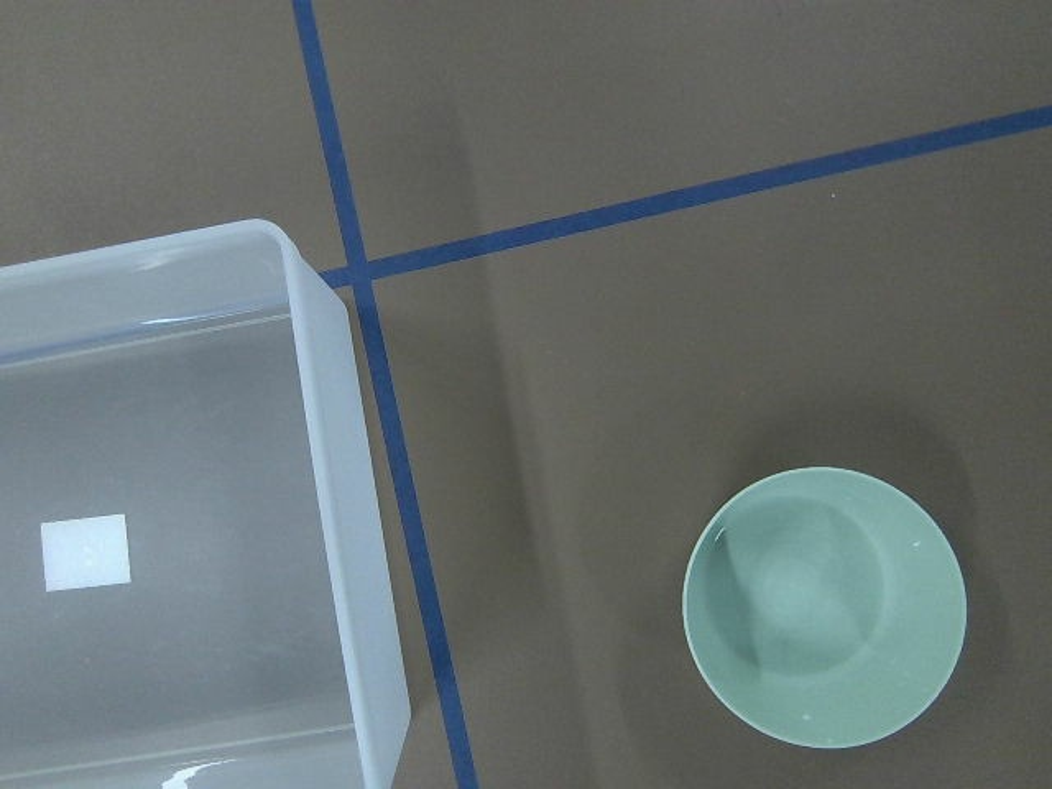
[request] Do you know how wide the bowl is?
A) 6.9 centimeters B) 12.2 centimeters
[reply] B) 12.2 centimeters
